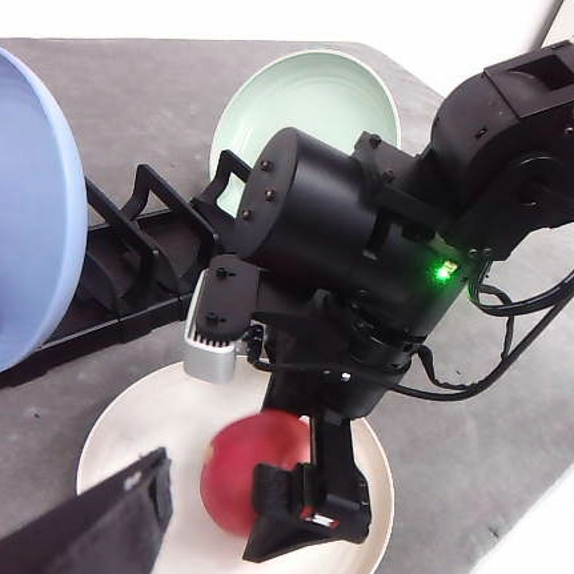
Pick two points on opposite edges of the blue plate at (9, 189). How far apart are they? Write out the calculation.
Real size ≈ 17.8 cm
Edges: (11, 55), (11, 365)
Size in pixels = 365 - 55 = 310 px
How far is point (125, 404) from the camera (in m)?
0.408
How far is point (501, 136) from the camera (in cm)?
22.4
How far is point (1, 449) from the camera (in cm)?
38.2
